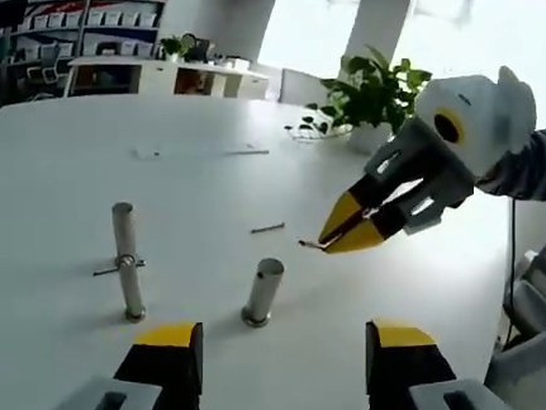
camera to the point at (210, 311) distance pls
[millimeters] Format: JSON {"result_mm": 217}
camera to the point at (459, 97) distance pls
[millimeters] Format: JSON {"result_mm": 126}
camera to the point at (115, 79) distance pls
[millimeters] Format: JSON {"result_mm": 3601}
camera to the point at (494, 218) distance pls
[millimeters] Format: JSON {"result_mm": 731}
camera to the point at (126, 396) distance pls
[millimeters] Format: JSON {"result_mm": 51}
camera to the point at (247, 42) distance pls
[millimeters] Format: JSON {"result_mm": 4204}
